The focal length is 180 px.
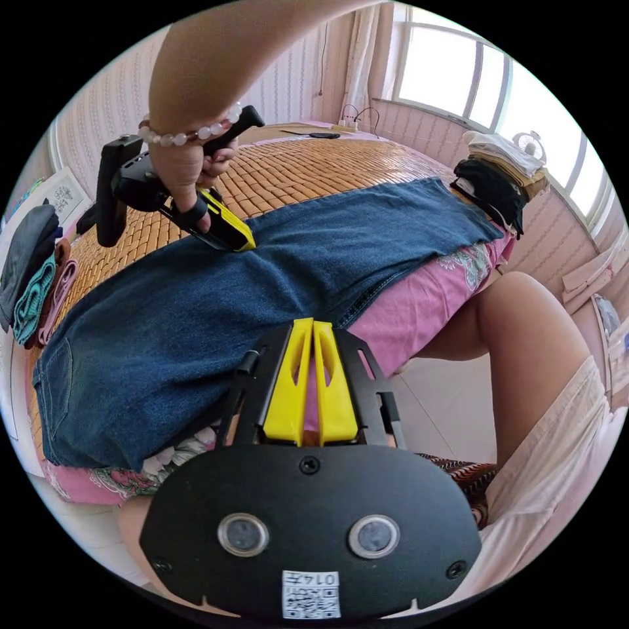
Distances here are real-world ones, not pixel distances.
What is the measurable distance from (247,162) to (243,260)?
58.0 cm

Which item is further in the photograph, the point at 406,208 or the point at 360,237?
the point at 406,208

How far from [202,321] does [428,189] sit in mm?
658

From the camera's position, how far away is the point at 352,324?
0.683 feet

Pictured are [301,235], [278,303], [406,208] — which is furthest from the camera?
[406,208]

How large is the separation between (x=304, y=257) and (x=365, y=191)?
10.66 inches

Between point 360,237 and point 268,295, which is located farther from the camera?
point 360,237

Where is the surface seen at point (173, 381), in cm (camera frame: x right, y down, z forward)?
(-12.5, 5.3, 12.7)

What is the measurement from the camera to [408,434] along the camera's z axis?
2.157 ft

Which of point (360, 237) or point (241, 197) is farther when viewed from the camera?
point (241, 197)

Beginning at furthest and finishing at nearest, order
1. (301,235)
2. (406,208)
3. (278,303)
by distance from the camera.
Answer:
1. (406,208)
2. (301,235)
3. (278,303)

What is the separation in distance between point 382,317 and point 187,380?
0.219 m

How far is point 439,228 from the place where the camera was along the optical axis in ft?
1.015

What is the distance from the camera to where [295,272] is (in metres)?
0.223

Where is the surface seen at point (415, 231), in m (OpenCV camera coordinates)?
(0.185, -0.167, 0.293)

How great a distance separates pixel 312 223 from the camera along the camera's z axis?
0.277 meters

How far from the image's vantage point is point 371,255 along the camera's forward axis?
0.241 meters

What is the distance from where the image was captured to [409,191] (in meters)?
0.382

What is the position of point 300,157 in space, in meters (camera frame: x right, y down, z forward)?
(-0.058, -0.593, 0.511)

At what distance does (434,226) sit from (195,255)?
0.445m

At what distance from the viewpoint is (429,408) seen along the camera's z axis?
711 millimetres

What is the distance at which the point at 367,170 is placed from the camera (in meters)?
0.469

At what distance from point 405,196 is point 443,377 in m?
0.853
